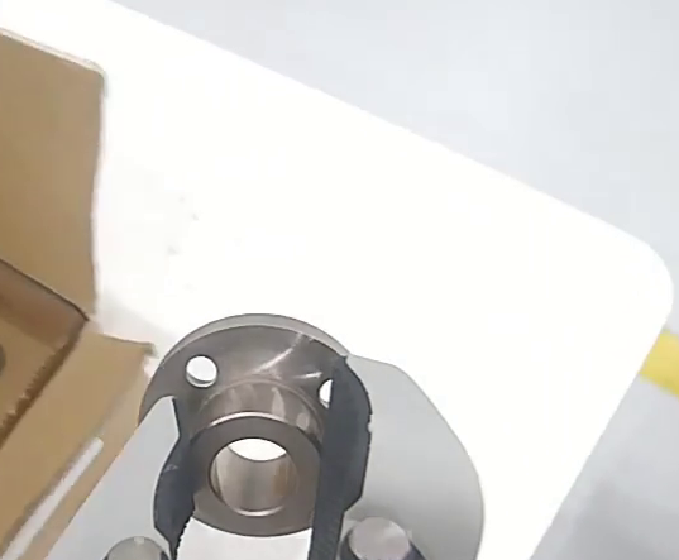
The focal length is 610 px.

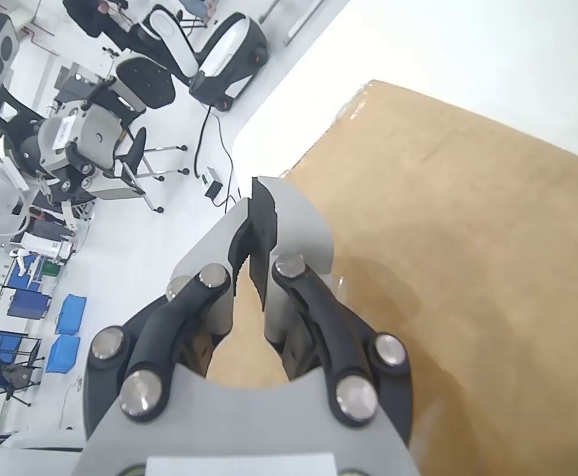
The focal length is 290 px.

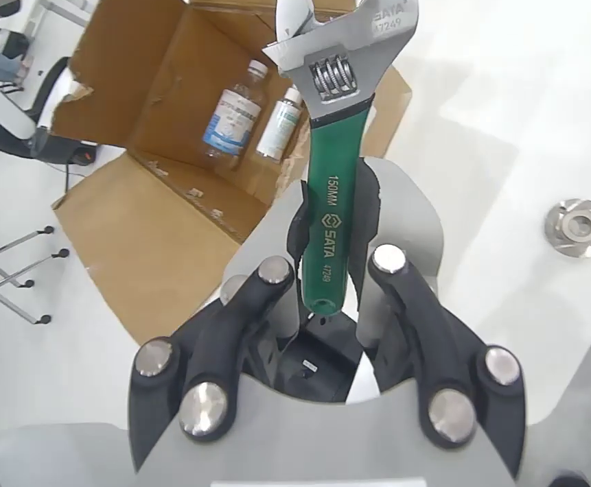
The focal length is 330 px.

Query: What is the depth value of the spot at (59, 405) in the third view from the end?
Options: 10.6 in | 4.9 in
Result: 10.6 in
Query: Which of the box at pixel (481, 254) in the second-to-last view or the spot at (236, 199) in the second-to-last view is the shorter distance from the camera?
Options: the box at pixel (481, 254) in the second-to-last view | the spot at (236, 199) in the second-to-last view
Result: the box at pixel (481, 254) in the second-to-last view
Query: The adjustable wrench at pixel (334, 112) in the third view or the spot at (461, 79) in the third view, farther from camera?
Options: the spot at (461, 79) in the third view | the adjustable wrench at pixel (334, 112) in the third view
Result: the spot at (461, 79) in the third view
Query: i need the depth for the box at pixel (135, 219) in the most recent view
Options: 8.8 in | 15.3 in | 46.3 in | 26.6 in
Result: 15.3 in
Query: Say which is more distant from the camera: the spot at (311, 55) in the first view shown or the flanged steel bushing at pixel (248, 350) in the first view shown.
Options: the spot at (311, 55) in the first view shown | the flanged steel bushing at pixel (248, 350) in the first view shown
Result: the spot at (311, 55) in the first view shown
